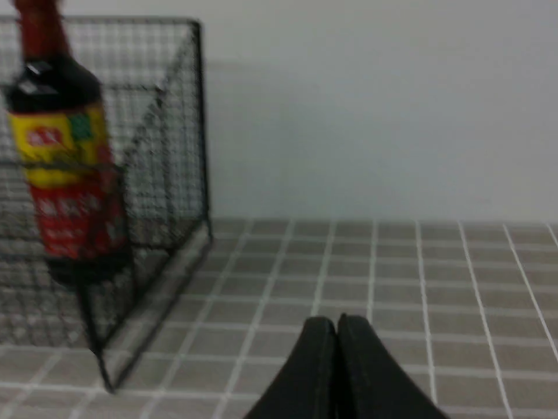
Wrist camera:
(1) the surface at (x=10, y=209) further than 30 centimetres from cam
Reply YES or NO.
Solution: YES
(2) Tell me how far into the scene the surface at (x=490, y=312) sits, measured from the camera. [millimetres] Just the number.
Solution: 414
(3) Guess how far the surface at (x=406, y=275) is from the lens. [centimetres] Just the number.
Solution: 46.5
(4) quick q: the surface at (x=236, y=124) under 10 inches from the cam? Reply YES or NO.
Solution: NO
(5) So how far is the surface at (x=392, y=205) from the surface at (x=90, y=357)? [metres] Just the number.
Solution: 0.345
